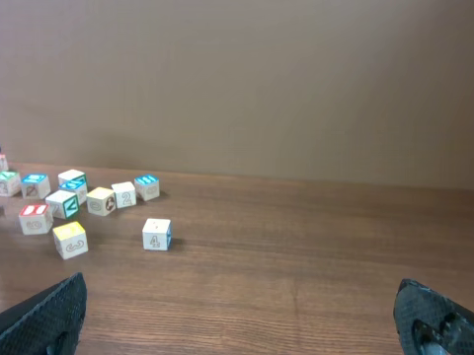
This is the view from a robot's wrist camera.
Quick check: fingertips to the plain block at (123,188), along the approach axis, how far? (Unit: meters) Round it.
Approximately 0.37 m.
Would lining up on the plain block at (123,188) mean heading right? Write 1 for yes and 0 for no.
0
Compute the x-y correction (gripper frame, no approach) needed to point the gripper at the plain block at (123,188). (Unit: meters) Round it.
Left by 0.18 m; down by 0.15 m.
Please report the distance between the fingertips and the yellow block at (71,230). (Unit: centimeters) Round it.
About 36 cm.
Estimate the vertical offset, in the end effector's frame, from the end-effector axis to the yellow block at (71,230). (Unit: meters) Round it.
Down by 0.15 m.
